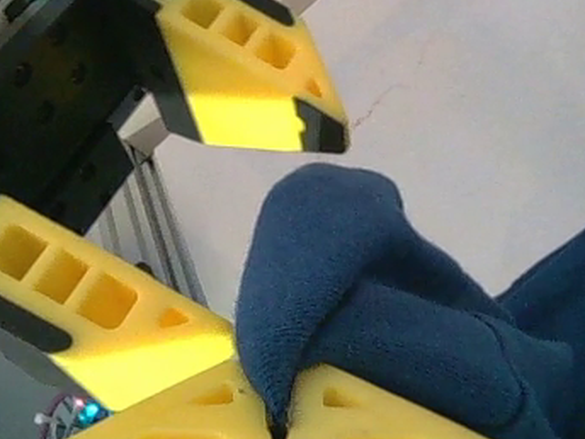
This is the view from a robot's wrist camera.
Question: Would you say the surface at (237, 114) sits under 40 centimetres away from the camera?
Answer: Yes

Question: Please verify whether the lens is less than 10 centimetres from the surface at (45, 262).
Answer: No

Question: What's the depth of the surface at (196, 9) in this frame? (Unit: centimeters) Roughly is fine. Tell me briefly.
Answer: Looks like 18 centimetres.

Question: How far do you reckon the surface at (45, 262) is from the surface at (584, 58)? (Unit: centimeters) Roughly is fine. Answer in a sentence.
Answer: My estimate is 43 centimetres.

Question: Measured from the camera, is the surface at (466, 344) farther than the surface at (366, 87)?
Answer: No

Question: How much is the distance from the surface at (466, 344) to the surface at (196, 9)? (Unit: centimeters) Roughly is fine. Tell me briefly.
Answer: Approximately 13 centimetres.

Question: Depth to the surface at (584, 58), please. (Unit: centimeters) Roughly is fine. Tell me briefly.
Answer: Close to 46 centimetres.

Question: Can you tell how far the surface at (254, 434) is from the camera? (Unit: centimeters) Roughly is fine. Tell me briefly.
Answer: Looks like 7 centimetres.

